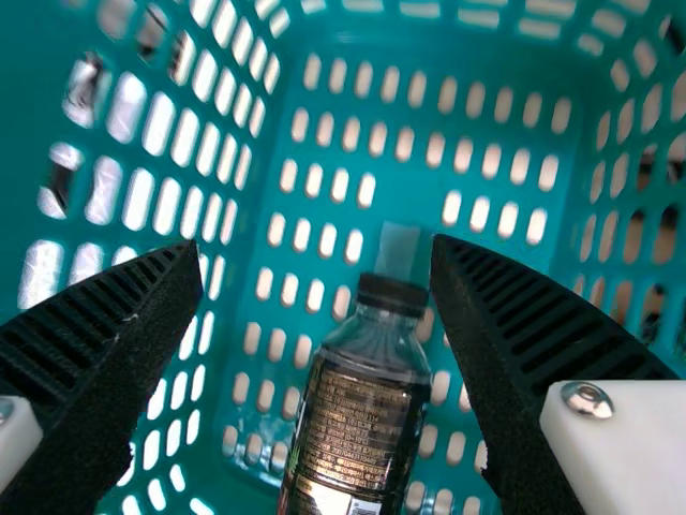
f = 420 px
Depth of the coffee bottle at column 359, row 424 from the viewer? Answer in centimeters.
Approximately 20.9 cm.
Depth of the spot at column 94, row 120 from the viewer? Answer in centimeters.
Approximately 15.9 cm.
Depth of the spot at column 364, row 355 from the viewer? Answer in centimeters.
Approximately 21.9 cm.
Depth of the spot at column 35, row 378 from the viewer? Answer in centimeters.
Approximately 7.7 cm.
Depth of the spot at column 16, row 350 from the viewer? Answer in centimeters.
Approximately 8.3 cm.
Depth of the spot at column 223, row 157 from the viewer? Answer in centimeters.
Approximately 25.0 cm.
